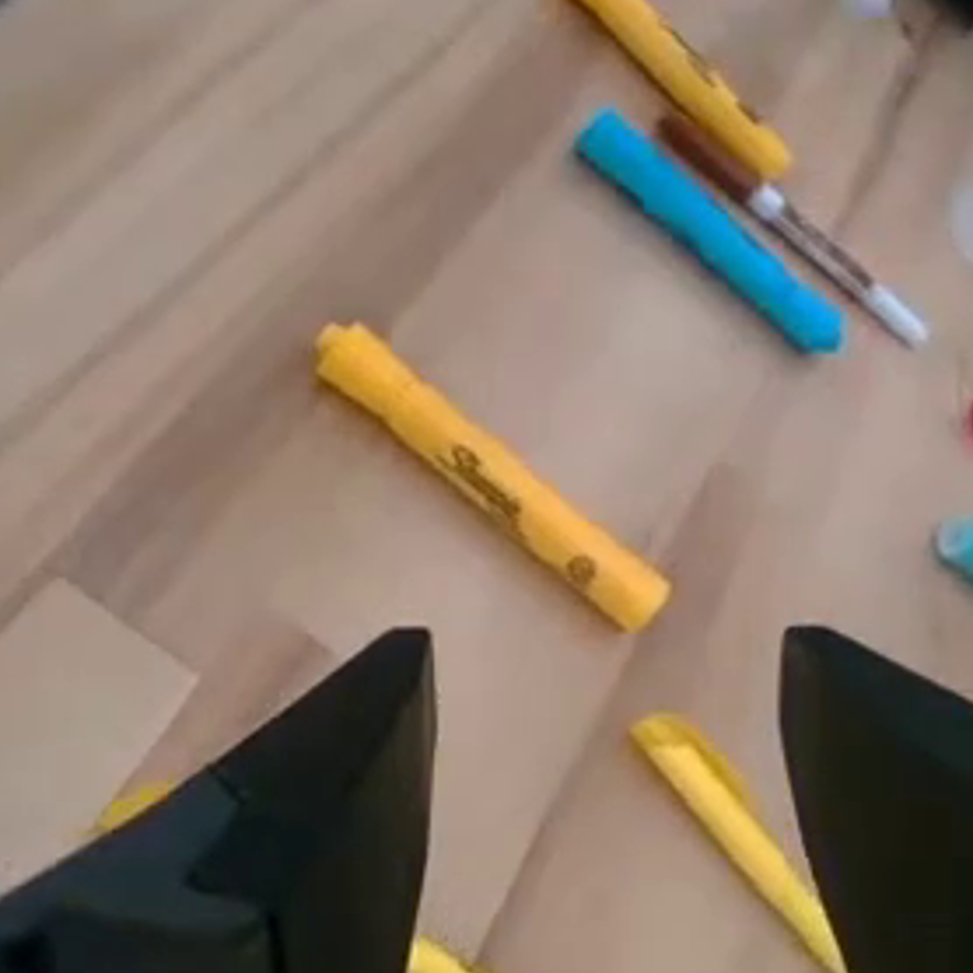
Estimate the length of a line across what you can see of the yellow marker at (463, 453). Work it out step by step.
True size ≈ 12.1 cm
Edges: (320, 333), (653, 612)
Size in the image = √((653 - 320)² + (612 - 333)²) = 434 px
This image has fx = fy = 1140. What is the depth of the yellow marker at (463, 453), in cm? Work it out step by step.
Depth = focal length · true size / size in the image = 1140 · 12.1 / 434 = 31.8 cm
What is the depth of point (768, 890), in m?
0.312
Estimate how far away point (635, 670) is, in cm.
32.8
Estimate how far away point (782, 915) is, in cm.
31.4
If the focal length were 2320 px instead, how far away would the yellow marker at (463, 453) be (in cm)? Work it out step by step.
Depth = focal length · true size / size in the image = 2320 · 12.1 / 434 = 64.7 cm
